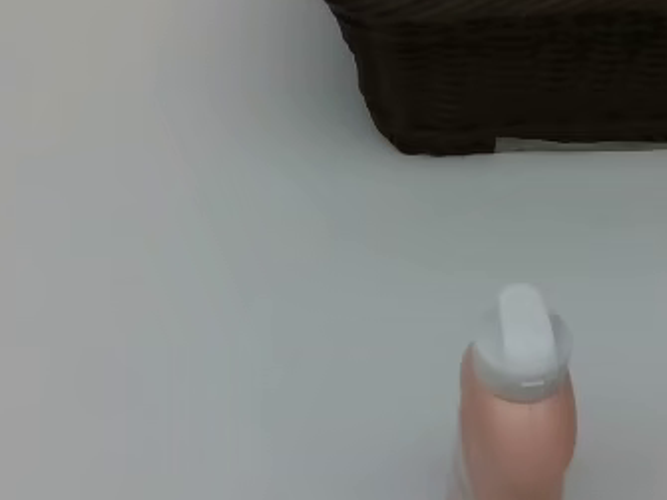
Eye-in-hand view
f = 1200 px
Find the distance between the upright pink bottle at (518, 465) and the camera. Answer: 337 millimetres
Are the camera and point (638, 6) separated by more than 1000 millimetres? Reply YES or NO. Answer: NO
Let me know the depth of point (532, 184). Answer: 528 millimetres
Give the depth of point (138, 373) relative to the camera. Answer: 462 millimetres
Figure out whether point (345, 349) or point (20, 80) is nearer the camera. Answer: point (345, 349)
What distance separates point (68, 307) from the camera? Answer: 485 millimetres
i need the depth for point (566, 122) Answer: 521 millimetres
